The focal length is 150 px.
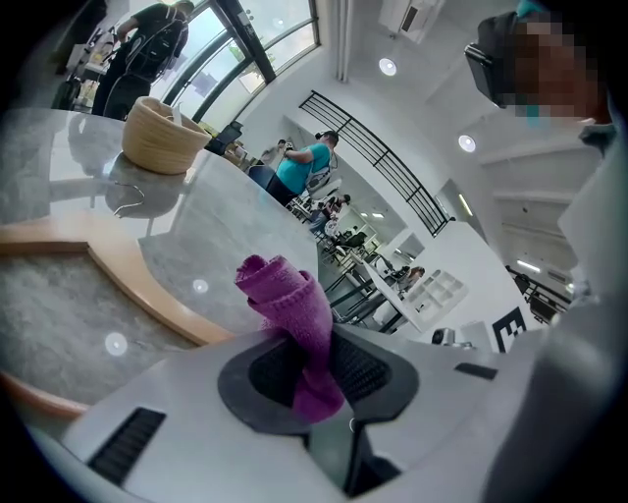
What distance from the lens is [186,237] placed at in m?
0.144

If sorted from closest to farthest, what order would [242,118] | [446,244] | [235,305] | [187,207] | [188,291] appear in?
[188,291]
[235,305]
[187,207]
[242,118]
[446,244]

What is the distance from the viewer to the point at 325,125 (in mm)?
3506

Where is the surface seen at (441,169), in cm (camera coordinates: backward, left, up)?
(-350.8, -409.3, 256.2)

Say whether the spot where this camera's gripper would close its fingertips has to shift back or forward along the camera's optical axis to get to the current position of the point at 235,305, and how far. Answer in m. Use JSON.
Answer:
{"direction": "forward", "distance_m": 0.025}

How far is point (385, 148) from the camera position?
356.2 cm

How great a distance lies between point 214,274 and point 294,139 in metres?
6.396

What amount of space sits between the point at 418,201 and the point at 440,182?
1.112m

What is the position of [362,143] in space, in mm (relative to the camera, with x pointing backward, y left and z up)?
(-3610, -1425, 3034)

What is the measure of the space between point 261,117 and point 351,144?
254.4 cm

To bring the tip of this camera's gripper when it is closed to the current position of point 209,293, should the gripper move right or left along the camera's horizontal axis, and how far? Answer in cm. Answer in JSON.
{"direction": "left", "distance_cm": 10.6}

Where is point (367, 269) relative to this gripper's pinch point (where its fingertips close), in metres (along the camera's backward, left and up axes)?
(-1.270, -0.521, -0.141)

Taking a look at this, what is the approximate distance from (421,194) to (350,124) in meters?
2.949

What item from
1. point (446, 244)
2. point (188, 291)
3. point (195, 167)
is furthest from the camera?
point (446, 244)

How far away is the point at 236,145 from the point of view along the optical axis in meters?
2.859

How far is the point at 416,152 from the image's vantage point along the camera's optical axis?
3489mm

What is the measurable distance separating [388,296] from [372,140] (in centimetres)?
441.8

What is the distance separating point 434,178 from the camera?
363.8 cm

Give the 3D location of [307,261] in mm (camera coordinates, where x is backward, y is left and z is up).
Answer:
(-386, 14, -32)

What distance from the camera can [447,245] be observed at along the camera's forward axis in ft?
10.424

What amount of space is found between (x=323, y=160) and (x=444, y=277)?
3431 millimetres

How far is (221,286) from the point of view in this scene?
138 millimetres

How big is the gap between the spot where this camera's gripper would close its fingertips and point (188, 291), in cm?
11.8

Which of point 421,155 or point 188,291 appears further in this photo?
point 421,155

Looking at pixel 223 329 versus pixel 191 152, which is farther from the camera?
pixel 191 152

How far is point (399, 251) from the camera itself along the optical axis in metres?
7.042

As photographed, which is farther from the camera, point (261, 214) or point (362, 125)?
point (362, 125)
